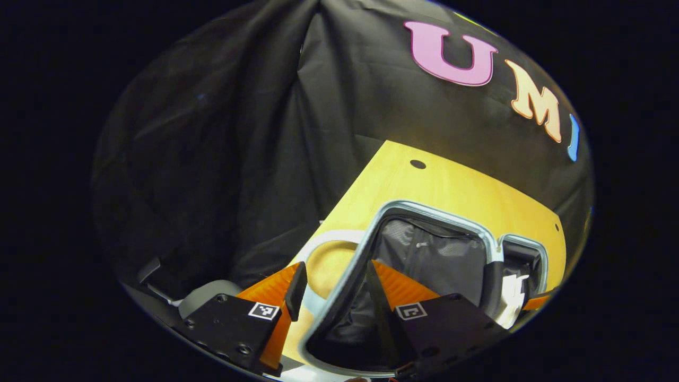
The distance from the camera to the spot at [380, 104] is 523 millimetres.
The camera's distance to the spot at [242, 188] comes out to 543 millimetres.
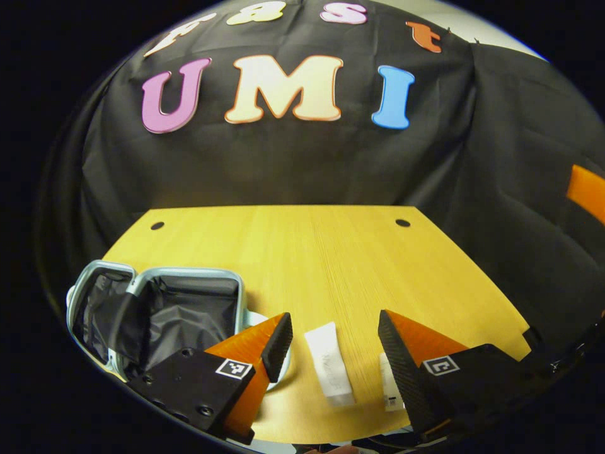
The distance from the camera to the spot at [375, 207] is 735 millimetres.
The camera's distance to the spot at [396, 321] comes out to 107 millimetres.
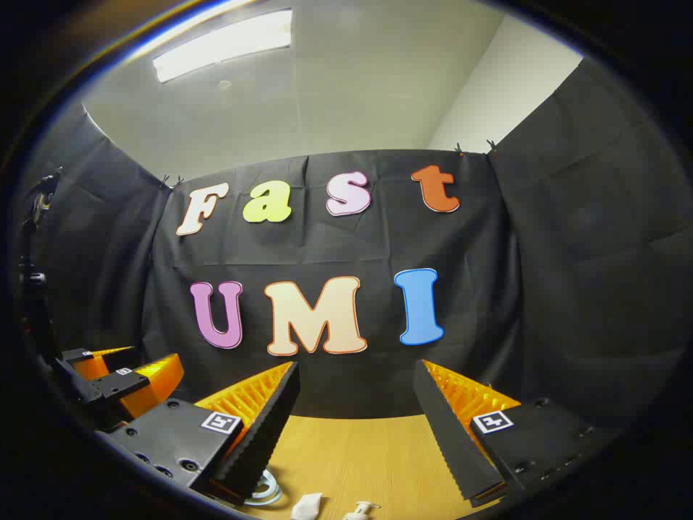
The distance from the camera to the spot at [199, 239] is 1005 millimetres.
The camera's distance to the spot at [286, 161] comes out to 1153 millimetres.
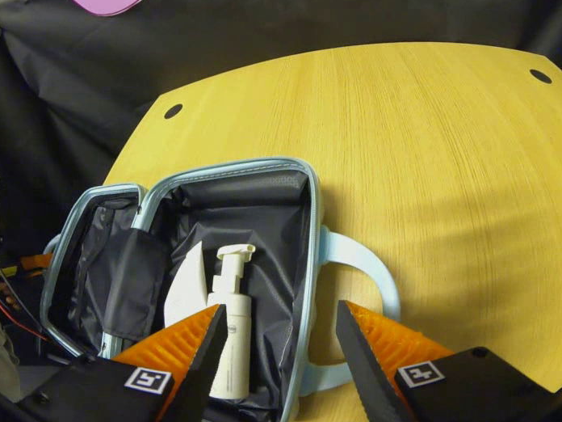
The distance from the camera to the spot at [366, 128] is 350 millimetres.
The camera's distance to the spot at [215, 22] comes out to 440 millimetres.
